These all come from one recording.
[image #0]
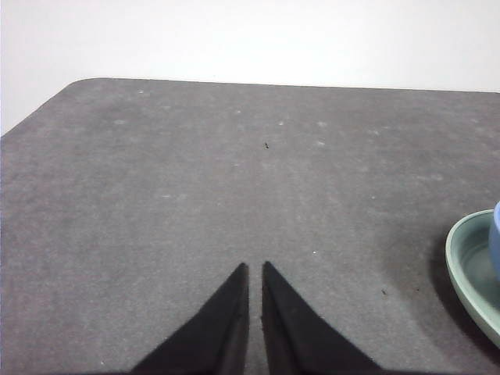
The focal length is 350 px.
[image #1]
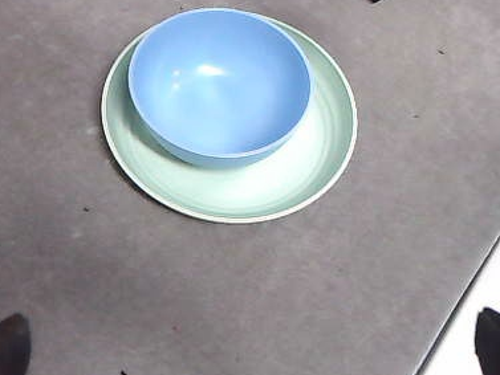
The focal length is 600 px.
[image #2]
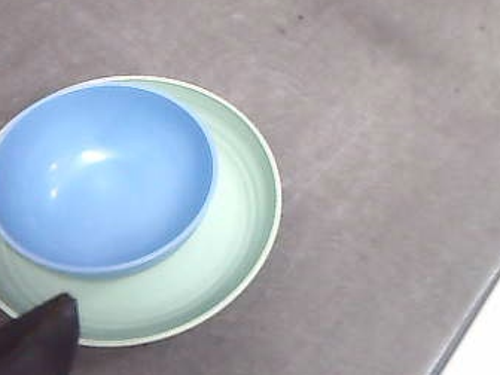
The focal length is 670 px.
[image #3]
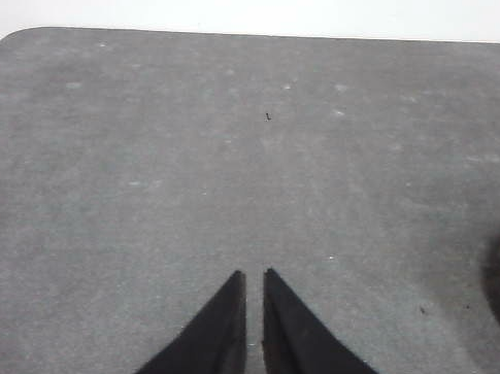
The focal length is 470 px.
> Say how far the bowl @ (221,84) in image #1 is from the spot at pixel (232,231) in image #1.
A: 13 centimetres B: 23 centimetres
A
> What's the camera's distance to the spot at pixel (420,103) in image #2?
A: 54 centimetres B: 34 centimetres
A
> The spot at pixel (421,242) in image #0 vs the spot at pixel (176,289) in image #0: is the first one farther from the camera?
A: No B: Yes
B
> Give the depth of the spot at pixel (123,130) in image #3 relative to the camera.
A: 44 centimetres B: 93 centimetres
A
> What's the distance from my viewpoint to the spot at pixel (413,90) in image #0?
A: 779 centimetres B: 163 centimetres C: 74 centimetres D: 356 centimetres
C
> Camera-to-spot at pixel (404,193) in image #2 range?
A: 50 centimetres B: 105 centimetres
A
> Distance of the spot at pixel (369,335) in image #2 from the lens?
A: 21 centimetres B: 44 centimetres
B
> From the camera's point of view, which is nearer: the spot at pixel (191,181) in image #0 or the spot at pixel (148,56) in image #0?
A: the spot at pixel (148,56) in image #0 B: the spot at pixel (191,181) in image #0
B
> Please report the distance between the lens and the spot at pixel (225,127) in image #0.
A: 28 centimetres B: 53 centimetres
B
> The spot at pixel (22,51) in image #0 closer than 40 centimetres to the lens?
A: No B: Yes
A
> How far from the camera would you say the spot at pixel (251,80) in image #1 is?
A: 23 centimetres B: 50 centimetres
B
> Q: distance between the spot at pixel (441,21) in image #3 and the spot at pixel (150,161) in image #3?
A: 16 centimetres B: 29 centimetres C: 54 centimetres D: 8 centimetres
C
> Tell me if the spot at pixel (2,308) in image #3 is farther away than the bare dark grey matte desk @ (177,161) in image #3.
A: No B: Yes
A
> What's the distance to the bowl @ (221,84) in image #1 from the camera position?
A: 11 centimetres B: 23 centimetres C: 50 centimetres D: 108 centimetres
C
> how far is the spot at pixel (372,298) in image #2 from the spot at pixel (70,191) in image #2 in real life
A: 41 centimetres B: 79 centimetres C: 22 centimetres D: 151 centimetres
C
